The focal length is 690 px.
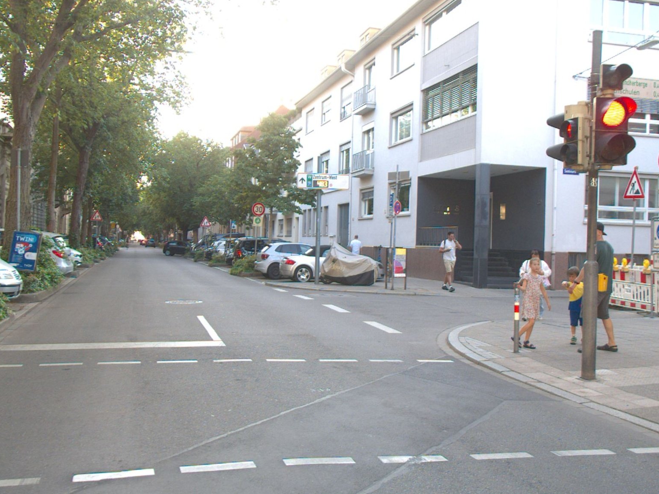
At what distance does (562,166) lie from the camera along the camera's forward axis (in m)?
8.49

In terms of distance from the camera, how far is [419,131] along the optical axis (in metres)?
28.8

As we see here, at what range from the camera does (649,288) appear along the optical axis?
16.6m

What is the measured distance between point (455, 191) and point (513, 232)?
12.5 feet

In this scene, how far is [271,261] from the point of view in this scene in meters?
27.7

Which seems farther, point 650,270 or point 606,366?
point 650,270

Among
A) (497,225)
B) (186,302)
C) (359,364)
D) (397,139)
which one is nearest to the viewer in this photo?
(359,364)

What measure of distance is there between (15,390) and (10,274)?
7.31m

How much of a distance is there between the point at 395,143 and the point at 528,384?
24432mm

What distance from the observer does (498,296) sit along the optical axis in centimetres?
2103

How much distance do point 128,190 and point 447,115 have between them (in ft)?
92.4

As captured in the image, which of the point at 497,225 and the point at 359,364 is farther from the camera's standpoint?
the point at 497,225

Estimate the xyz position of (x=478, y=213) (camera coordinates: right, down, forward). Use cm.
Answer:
(507, -111, 2380)

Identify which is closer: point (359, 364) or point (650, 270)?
point (359, 364)

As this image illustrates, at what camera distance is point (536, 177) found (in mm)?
24549

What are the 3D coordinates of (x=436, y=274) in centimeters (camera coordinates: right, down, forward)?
(413, 102, 2686)

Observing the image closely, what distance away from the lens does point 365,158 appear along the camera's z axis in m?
34.0

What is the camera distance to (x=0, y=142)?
42.3 metres

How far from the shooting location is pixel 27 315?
13.1 m

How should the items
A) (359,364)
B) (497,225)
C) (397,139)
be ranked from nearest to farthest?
(359,364) → (497,225) → (397,139)

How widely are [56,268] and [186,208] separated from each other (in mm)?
45599

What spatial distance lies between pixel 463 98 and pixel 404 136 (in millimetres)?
5725

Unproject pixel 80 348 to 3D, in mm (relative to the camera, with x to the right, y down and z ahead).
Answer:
(-3392, 1317, 9348)
